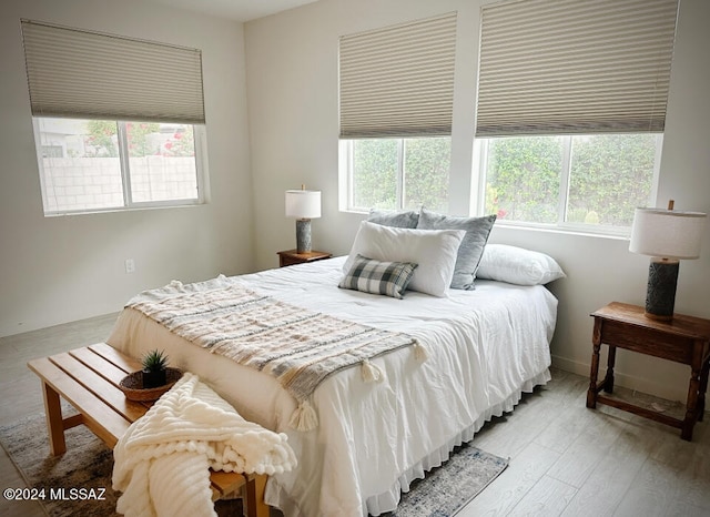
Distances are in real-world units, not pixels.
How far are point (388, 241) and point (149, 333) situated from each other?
1437 mm

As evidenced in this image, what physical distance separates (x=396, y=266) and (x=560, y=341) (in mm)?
1308

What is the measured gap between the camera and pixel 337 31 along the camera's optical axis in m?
4.12

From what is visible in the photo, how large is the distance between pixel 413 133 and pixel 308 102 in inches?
49.2

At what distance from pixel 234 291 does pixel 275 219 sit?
2.33 metres

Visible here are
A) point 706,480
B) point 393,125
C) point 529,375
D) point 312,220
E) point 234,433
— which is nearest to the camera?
point 234,433

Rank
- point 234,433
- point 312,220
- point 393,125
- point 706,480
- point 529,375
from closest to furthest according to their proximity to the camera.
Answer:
point 234,433 → point 706,480 → point 529,375 → point 393,125 → point 312,220

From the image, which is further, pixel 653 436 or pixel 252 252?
pixel 252 252

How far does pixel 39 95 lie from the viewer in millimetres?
3750

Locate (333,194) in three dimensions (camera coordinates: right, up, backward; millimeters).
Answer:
(-199, 587, -4422)

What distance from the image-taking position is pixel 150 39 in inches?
169

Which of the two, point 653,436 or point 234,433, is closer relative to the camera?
point 234,433

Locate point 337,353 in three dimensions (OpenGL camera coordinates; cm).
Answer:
(-7, -37, -188)

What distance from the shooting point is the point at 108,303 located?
169 inches

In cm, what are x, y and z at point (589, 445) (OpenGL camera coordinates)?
(116, -92, -237)

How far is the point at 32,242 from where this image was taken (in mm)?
3807

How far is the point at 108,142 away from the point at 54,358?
250 centimetres

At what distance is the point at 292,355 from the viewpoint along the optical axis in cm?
187

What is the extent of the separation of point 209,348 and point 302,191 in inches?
97.5

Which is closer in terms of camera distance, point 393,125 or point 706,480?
point 706,480

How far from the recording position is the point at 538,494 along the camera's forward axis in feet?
6.61

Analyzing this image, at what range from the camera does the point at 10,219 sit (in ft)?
12.0

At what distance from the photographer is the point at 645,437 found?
8.00ft
